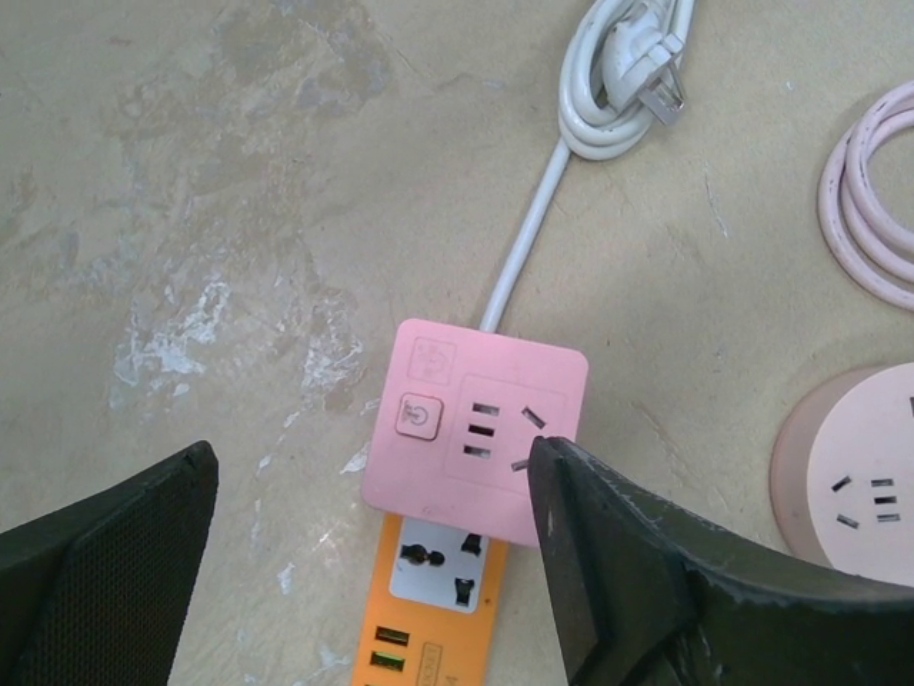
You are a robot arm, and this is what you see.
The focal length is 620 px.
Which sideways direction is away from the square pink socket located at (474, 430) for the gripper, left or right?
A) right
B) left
B
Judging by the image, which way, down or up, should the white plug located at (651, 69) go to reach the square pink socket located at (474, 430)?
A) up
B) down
B
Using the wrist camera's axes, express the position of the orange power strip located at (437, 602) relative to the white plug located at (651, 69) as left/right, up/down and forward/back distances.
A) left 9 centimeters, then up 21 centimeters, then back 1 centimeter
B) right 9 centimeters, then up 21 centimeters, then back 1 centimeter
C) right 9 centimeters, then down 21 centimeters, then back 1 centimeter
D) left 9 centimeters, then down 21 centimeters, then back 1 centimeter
D
